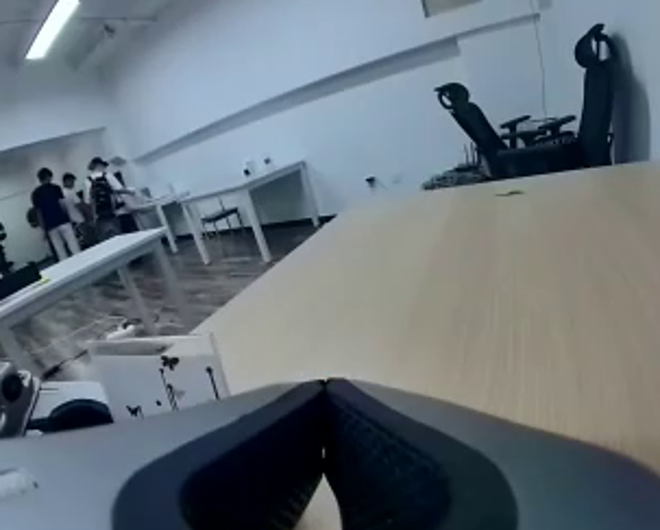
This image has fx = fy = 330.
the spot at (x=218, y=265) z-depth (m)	2.96
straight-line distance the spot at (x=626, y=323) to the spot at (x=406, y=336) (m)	0.21
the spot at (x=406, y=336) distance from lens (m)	0.34
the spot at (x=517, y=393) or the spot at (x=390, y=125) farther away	spot at (x=390, y=125)
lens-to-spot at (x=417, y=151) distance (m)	2.59
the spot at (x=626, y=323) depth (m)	0.24
